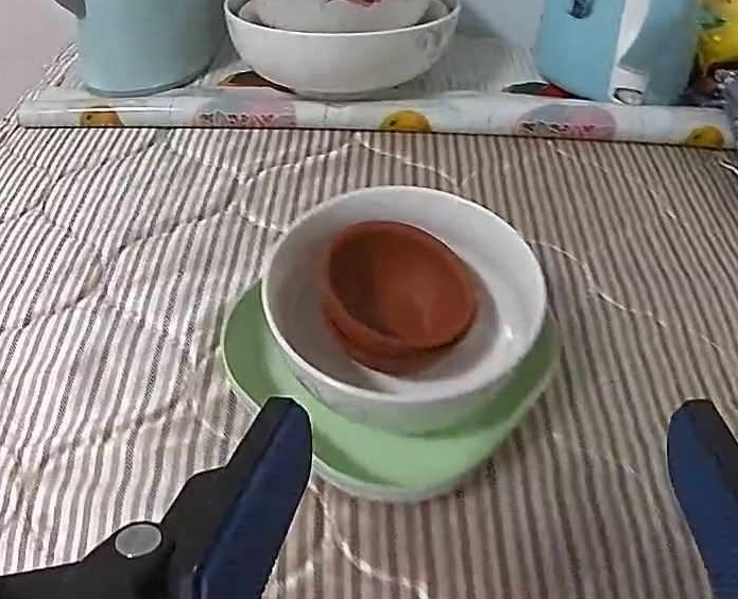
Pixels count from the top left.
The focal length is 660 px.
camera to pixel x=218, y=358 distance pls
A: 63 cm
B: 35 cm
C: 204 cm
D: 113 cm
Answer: B: 35 cm
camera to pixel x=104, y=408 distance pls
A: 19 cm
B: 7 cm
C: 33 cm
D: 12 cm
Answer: C: 33 cm
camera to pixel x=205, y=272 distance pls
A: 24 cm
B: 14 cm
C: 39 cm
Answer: C: 39 cm
